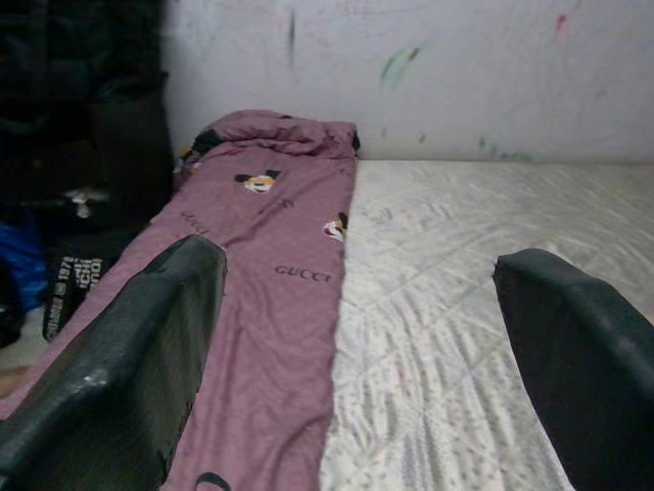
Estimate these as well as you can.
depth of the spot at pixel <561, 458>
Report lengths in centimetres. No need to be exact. approximately 8 centimetres
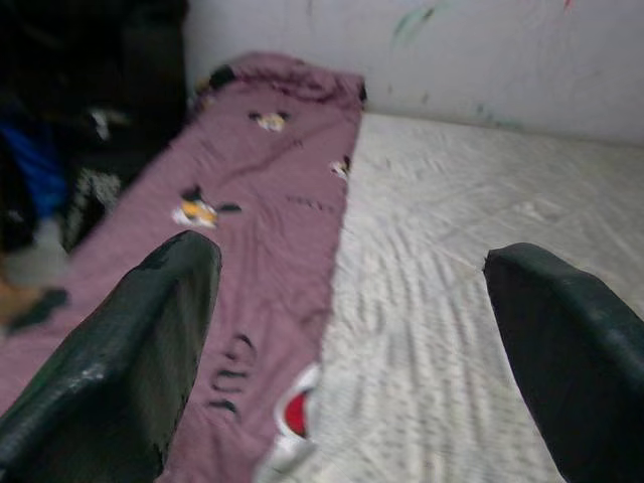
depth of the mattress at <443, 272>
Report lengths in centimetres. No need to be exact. approximately 72 centimetres
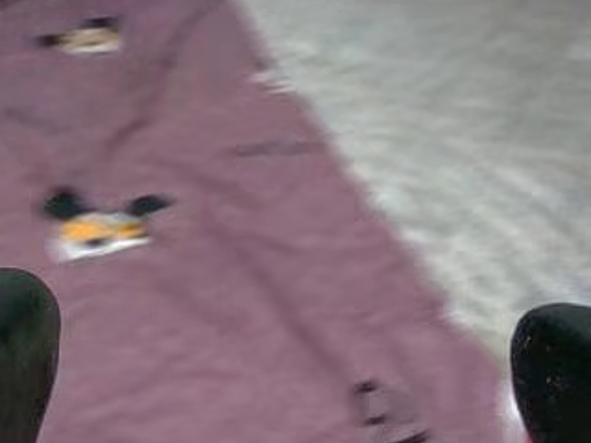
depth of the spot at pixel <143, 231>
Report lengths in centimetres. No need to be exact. approximately 72 centimetres
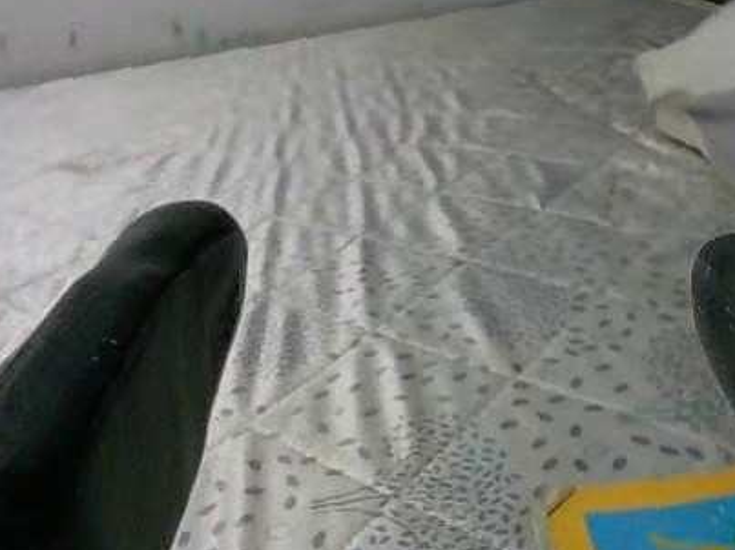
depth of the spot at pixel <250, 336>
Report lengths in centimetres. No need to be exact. approximately 49 centimetres
